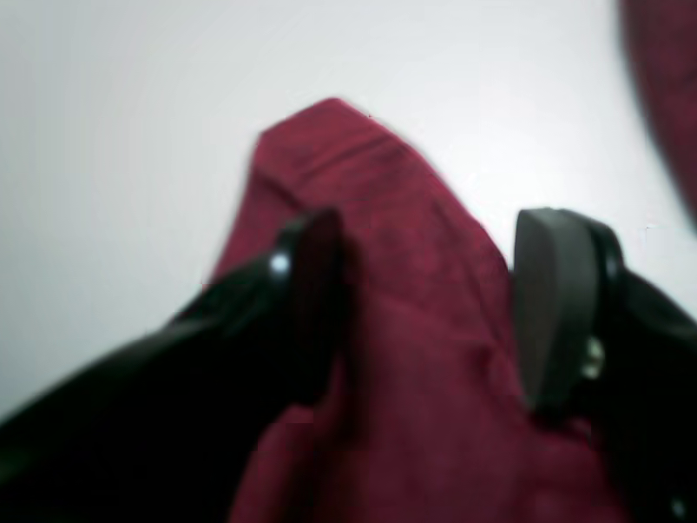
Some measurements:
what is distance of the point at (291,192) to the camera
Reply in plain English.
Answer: The camera is 145 mm from the point at (291,192).
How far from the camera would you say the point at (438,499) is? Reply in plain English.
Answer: It's about 108 mm away.
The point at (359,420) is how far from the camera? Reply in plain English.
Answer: Around 114 mm.
